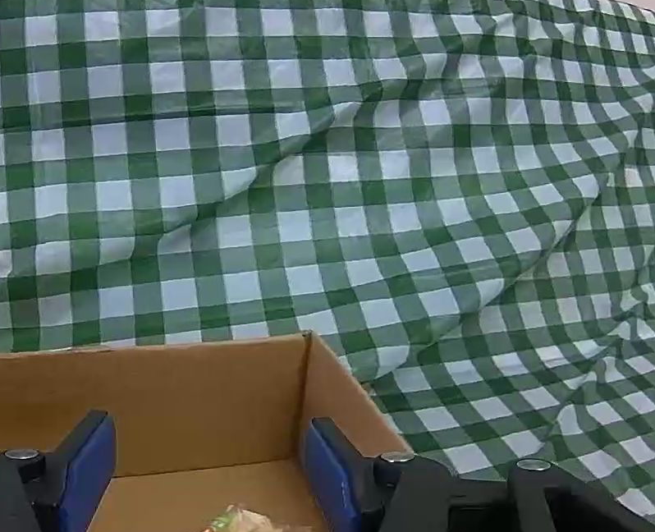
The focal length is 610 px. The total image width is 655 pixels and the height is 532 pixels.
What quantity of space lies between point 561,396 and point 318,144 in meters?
0.364

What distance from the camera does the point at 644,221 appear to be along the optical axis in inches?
31.85

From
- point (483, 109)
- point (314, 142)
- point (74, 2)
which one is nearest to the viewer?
point (74, 2)

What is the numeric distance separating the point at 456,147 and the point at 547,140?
0.144 m

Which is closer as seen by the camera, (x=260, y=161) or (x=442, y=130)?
(x=260, y=161)

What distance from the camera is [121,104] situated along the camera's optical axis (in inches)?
22.32

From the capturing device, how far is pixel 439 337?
0.577 meters

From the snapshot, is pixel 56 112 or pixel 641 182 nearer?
pixel 56 112

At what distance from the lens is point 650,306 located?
0.781 meters

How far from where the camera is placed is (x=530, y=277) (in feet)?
2.337

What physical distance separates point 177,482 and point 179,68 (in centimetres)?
39.9

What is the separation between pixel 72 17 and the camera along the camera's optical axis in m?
0.541

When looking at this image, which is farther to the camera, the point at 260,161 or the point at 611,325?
the point at 611,325

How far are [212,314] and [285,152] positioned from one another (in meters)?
0.181

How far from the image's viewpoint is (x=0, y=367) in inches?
13.19

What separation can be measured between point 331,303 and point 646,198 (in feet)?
1.763

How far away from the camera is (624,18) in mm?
840

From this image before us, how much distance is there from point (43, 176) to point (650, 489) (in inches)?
25.00

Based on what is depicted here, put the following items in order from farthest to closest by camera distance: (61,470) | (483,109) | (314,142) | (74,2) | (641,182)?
(641,182), (483,109), (314,142), (74,2), (61,470)

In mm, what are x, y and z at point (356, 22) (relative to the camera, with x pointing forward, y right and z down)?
(656, 41, -272)

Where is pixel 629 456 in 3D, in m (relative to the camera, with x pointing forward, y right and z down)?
(0.512, 0.293, 0.172)

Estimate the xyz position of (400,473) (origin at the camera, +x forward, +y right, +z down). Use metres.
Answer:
(0.093, 0.012, 0.032)

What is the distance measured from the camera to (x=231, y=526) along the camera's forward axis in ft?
1.069
